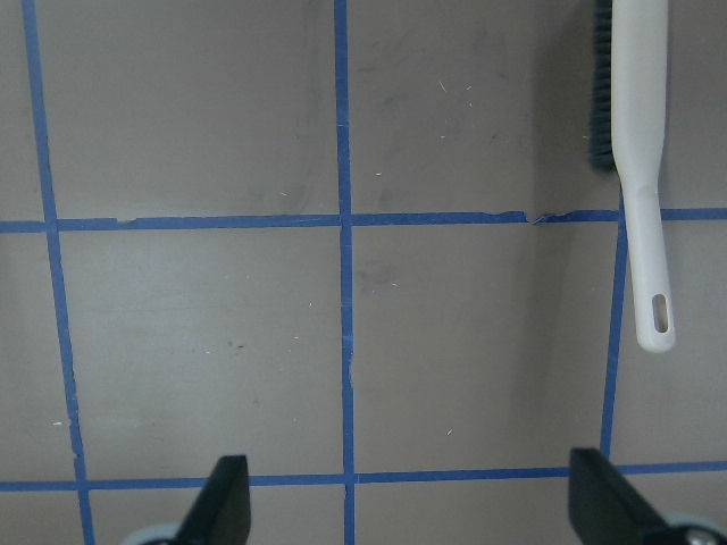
Give me the range from the camera to point x=531, y=219.
(1) 17.5 in (2) 31.2 in (3) 99.0 in (4) 55.6 in
=> 1
How far apart are point x=531, y=219 and point x=306, y=219 in real space, point to point?
(1) 3.4 in (2) 7.4 in (3) 1.6 in
=> 2
What's the camera depth reading for point x=540, y=407?
(1) 10.8 in (2) 6.2 in (3) 18.8 in (4) 3.5 in
=> 3
If I'm looking through this camera, how far away is point x=604, y=50?
(1) 5.0 in (2) 16.5 in (3) 2.8 in (4) 9.1 in
=> 2
distance camera point x=306, y=219
(1) 17.3 in (2) 32.2 in
=> 1
Give me the depth of point x=499, y=158.
(1) 10.0 in (2) 17.1 in
=> 2
Please verify whether the lens is less than 7 in from point x=284, y=301.
(1) No (2) Yes
=> 1
